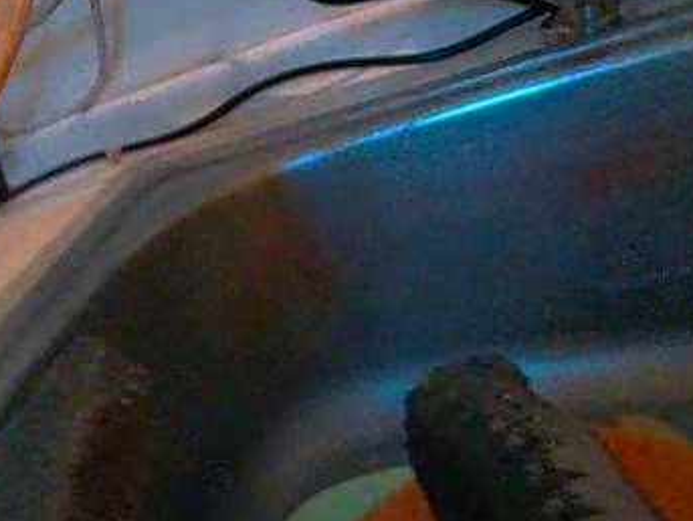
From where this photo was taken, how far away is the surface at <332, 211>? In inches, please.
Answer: 17.1
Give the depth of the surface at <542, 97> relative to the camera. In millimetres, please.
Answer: 402
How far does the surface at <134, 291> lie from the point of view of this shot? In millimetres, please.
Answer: 393
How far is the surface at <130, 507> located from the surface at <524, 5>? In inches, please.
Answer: 16.8
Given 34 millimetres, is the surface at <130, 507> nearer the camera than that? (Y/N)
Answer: N
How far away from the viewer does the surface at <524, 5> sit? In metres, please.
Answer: 0.455
